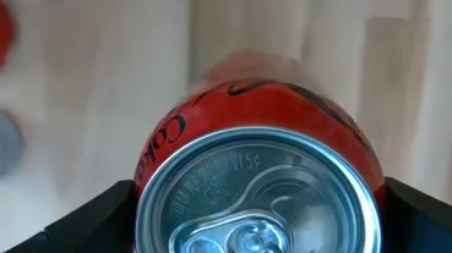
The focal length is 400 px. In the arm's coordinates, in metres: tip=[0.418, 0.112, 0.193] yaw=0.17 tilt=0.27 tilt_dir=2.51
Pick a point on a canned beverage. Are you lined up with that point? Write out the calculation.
Canned beverage: at (259, 174)
Where the gripper would land: (256, 199)
Error right in the picture ≈ 0.002 m
Error up in the picture ≈ 0.014 m
Picture right, in the arm's axes = (cos(yaw), sin(yaw)) = (cos(0.17), sin(0.17)) = (0.986, 0.169)
Picture up, in the arm's axes = (-sin(yaw), cos(yaw)) = (-0.169, 0.986)
Move = error right × picture right + error up × picture up = 0.002 × (0.986, 0.169) + 0.014 × (-0.169, 0.986) = (0.000, 0.014) m
New position = tip + move = (0.418, 0.112) + (0.000, 0.014) = (0.418, 0.126) m
Distance to move = √(0.000² + 0.014²) = 0.014 m
Lined up (within 0.02 m)? 0.014 < 0.02, so yes
